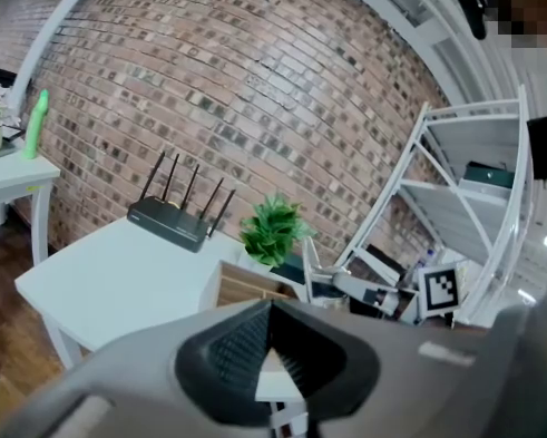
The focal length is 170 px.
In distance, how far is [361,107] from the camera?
2.229ft

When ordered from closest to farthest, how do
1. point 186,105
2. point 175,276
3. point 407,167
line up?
1. point 175,276
2. point 186,105
3. point 407,167

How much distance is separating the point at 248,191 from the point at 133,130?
569 mm

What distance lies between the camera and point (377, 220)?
0.781 m

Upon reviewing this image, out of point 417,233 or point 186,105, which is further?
point 417,233

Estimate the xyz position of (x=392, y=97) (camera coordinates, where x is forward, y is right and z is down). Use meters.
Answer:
(0.690, 0.653, -0.651)

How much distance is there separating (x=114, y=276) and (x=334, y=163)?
852 millimetres

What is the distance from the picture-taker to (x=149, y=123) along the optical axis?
1.737ft

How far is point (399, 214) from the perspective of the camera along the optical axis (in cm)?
88.7

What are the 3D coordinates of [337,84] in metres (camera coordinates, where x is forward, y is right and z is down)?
(0.629, 0.300, -0.617)

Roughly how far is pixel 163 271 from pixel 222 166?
0.462 metres

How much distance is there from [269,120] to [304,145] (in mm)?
182

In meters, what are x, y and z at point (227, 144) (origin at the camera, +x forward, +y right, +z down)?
(0.626, -0.181, -0.301)

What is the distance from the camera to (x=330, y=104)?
65.3 cm

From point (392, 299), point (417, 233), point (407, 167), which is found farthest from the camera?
point (417, 233)

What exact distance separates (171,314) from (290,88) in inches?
33.53

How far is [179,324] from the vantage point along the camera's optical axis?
0.065 m

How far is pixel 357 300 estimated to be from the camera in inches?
9.13

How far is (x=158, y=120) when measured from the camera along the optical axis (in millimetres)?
536

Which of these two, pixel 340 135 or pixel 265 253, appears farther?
pixel 340 135

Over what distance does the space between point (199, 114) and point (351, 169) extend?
714 mm

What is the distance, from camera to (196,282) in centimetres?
37.3

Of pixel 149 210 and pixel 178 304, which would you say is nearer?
pixel 178 304
